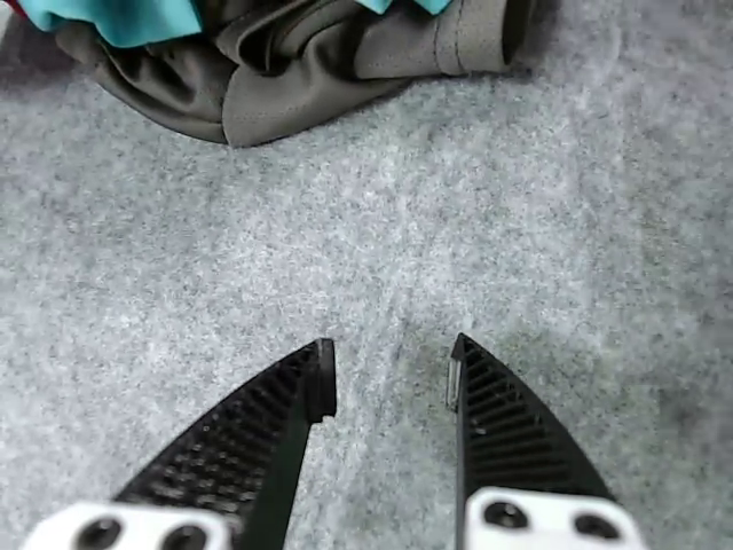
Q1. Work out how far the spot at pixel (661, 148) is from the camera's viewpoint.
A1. 13.6 centimetres.

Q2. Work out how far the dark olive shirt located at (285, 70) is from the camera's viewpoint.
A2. 15.2 centimetres.

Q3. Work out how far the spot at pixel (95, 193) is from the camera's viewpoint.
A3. 18.7 centimetres.

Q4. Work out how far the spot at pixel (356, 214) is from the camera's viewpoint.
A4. 15.8 centimetres.

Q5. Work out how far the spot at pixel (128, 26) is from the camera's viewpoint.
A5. 14.6 centimetres.

